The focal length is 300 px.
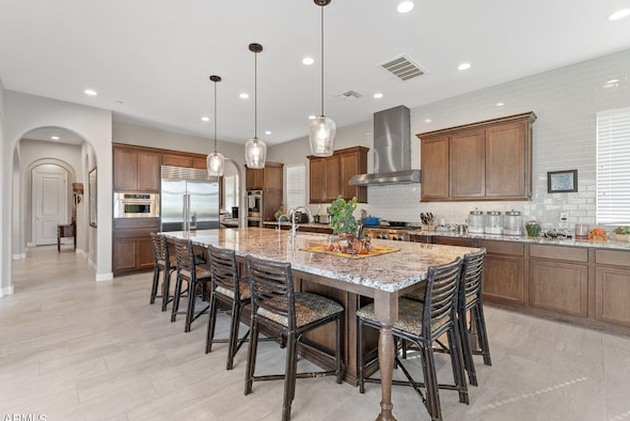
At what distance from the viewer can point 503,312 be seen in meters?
3.61

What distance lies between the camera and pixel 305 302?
2109 mm

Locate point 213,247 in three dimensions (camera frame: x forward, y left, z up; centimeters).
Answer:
(242, 84, -30)

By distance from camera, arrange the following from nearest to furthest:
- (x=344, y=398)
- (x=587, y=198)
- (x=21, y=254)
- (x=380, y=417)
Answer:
(x=380, y=417), (x=344, y=398), (x=587, y=198), (x=21, y=254)

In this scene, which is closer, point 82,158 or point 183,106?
point 183,106

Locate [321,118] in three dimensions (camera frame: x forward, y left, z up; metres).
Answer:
(2.75, -0.06, 0.85)

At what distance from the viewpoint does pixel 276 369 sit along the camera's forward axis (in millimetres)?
2326

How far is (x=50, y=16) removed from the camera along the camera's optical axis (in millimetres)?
2705

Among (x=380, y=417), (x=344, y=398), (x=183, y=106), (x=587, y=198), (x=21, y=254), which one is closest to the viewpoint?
(x=380, y=417)

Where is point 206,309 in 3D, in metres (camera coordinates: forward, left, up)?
(3.41, 1.26, -1.15)

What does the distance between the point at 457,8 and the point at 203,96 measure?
3.65 metres

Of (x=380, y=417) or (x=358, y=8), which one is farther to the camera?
(x=358, y=8)

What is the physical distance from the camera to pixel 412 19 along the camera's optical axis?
2765 mm

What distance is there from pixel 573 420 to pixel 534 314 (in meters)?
1.98

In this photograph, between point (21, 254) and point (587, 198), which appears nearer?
point (587, 198)

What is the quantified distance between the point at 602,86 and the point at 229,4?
4.25 metres

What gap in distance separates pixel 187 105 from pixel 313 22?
311cm

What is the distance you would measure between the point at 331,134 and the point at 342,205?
870 millimetres

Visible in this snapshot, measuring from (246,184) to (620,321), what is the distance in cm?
713

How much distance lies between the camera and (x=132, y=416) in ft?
5.89

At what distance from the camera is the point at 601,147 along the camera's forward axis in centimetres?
355

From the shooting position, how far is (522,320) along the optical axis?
11.0ft

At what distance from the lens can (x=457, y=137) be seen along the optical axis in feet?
14.4
